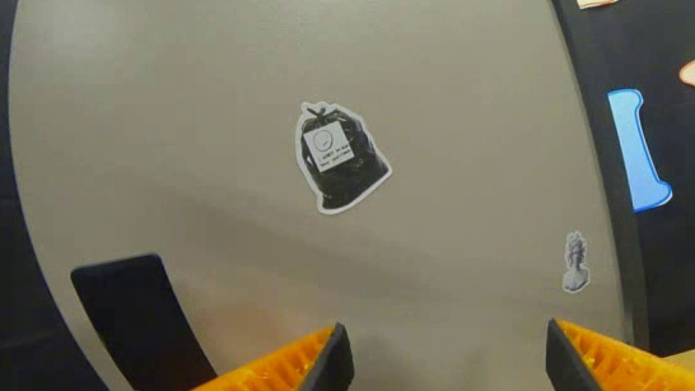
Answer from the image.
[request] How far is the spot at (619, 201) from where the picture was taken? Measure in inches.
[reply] 10.3
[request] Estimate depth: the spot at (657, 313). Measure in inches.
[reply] 24.1
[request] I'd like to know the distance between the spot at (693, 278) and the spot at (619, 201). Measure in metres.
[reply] 0.595
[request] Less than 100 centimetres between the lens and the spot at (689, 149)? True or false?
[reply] True
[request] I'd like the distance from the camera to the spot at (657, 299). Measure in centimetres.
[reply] 61.3
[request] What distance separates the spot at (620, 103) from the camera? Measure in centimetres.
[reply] 66.9
